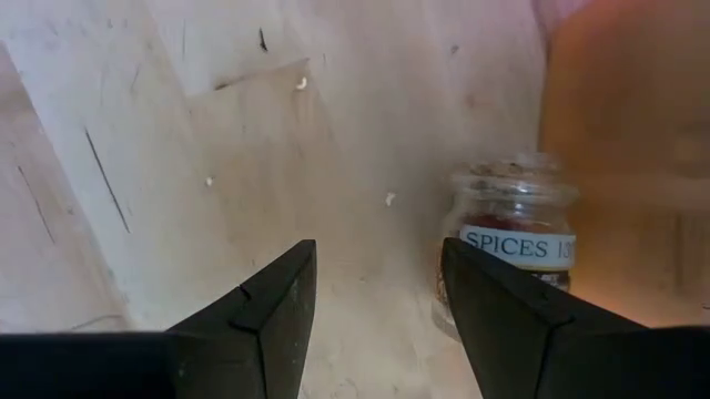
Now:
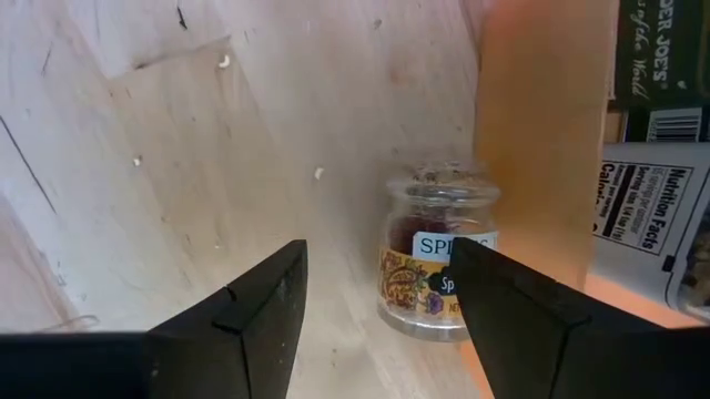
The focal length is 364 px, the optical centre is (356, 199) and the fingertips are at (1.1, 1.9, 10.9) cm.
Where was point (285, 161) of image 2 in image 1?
[355, 183]
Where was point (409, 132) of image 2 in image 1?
[484, 157]
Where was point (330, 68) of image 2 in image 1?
[405, 92]
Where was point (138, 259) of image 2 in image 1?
[202, 279]
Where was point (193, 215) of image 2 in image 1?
[260, 235]
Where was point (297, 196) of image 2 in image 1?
[366, 220]
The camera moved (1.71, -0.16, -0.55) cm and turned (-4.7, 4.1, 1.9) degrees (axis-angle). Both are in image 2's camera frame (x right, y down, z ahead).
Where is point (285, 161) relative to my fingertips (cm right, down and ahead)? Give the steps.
In image 1: (355, 183)
Lens distortion: small
Without the rotation = (355, 183) rotated by (4.7, -4.1, -1.9) degrees = (328, 153)
Parallax in x = 328 - 285 = 43 px
Pixels from centre = 328 - 356 = -28 px
Depth = (focal length * move right - pixels from centre * move ahead) / parallax = (364 * 1.71 - (-28) * (-0.55)) / 43 = (622.44 - 15.4) / 43 = 607.04 / 43 = 14.1 cm
Right of the camera = (x - centre x) * depth / focal length = (285 - 356) * 14.1 / 364 = -2.8 cm
Down from the camera = (y - centre y) * depth / focal length = (161 - 199) * 14.1 / 364 = -1.5 cm
From the fingertips = (right, down, depth) - fingertips = (-2.8, -1.5, 14.1) - (1.1, 1.9, 10.9) = (-3.9, -3.4, 3.2) cm
Between the fingers? no
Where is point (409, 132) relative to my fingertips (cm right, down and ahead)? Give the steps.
In image 1: (484, 157)
Lens distortion: small
Without the rotation = (484, 157) rotated by (4.7, -4.1, -1.9) degrees = (455, 124)
Parallax in x = 455 - 409 = 46 px
Pixels from centre = 455 - 356 = 99 px
Depth = (focal length * move right - pixels from centre * move ahead) / parallax = (364 * 1.71 - 99 * (-0.55)) / 46 = (622.44 - (-54.45)) / 46 = 676.89 / 46 = 14.7 cm
Right of the camera = (x - centre x) * depth / focal length = (409 - 356) * 14.7 / 364 = 2.1 cm
Down from the camera = (y - centre y) * depth / focal length = (132 - 199) * 14.7 / 364 = -2.7 cm
From the fingertips = (right, down, depth) - fingertips = (2.1, -2.7, 14.7) - (1.1, 1.9, 10.9) = (1.0, -4.6, 3.8) cm
Between the fingers? no
